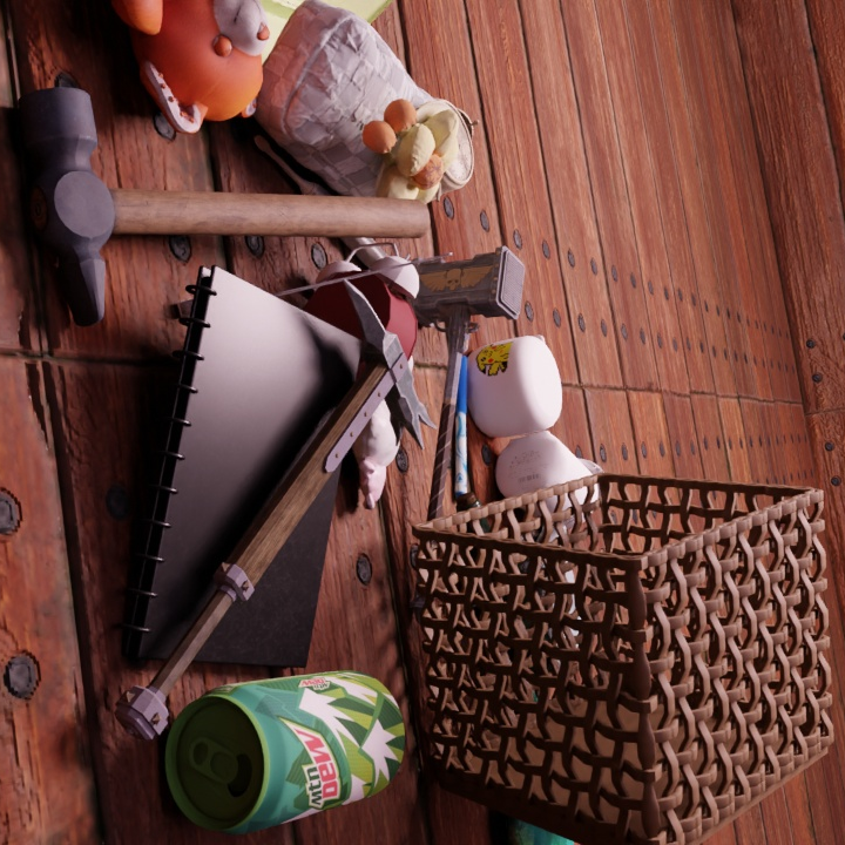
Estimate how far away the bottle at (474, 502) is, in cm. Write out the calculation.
Edges: (455, 501), (550, 629)
True size ≈ 14.3 cm
Size in pixels = sqrt((550 - 455)^2 + (629 - 501)^2) = 159 px
Focal length ≈ 1080 px
Depth = focal length * true size / size in pixels = 1080 * 14.3 / 159 = 97.1 cm
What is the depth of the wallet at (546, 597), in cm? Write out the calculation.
Edges: (555, 522), (554, 648)
True size ≈ 12.3 cm
Size in pixels = sqrt((555 - 554)^2 + (648 - 522)^2) = 126 px
Depth = focal length * true size / size in pixels = 1080 * 12.3 / 126 = 105.4 cm
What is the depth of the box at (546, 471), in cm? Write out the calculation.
Edges: (495, 469), (600, 470)
True size ≈ 10.7 cm
Size in pixels = sqrt((600 - 495)^2 + (470 - 469)^2) = 105 px
Depth = focal length * true size / size in pixels = 1080 * 10.7 / 105 = 110.1 cm
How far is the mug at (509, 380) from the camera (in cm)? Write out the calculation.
Edges: (515, 337), (515, 437)
True size ≈ 9.8 cm
Size in pixels = 437 - 337 = 100 px
Depth = focal length * true size / size in pixels = 1080 * 9.8 / 100 = 105.8 cm
